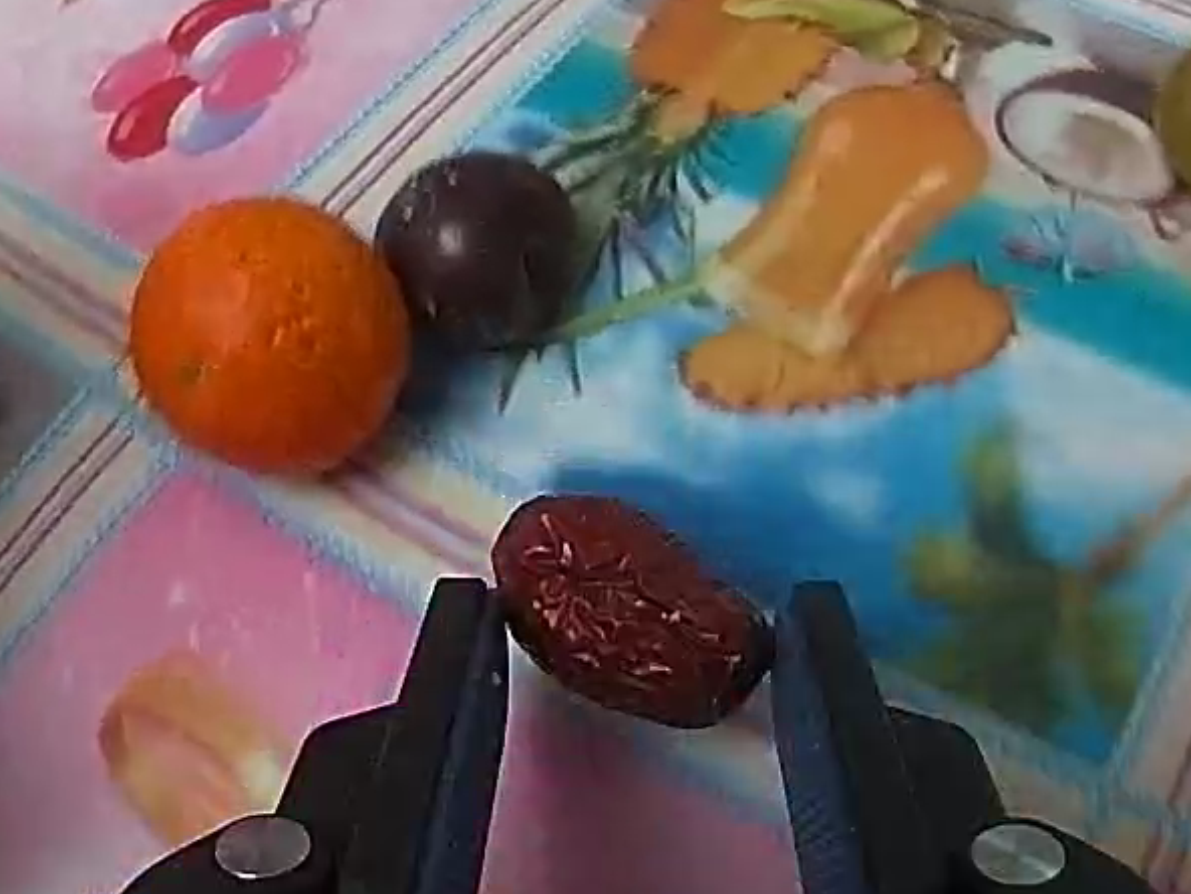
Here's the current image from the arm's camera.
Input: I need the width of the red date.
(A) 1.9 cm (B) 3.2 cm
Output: A
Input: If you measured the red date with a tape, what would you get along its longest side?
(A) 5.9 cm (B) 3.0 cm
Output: B
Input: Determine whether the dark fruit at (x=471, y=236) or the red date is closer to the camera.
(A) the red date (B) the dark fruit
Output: A
